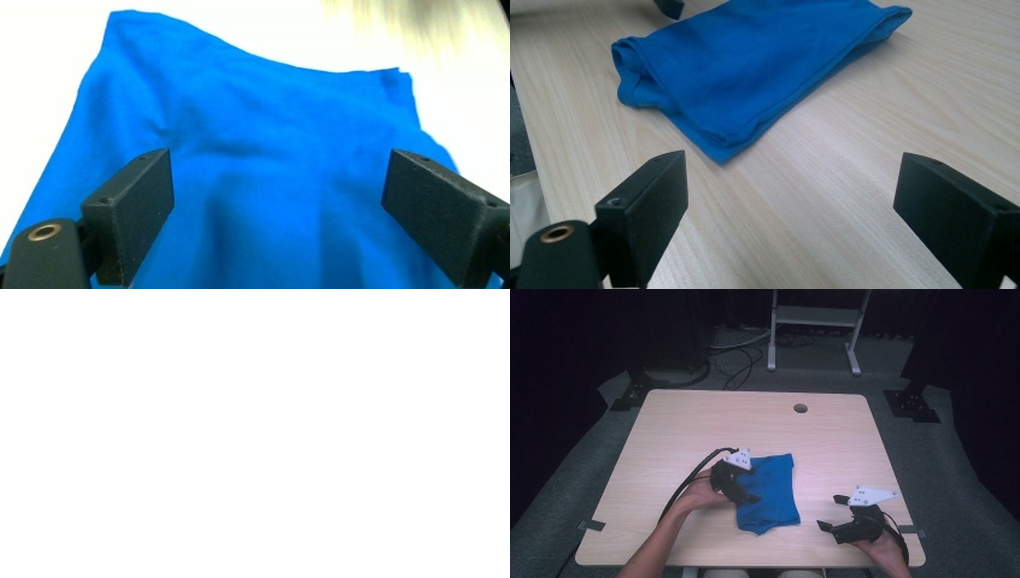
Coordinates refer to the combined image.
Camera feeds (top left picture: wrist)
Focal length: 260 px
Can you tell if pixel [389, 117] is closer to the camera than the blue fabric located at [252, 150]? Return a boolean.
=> False
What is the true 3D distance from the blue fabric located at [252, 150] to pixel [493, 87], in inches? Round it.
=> 7 in
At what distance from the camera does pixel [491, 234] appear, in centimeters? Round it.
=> 6 cm
